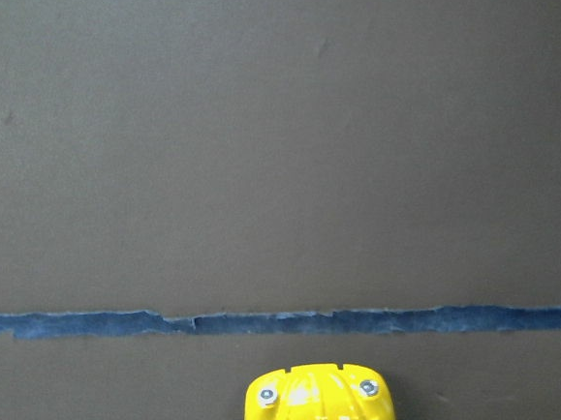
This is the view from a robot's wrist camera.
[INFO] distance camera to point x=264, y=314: 16.6 cm.
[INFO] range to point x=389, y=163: 17.2 cm.
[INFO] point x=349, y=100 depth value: 17.4 cm.
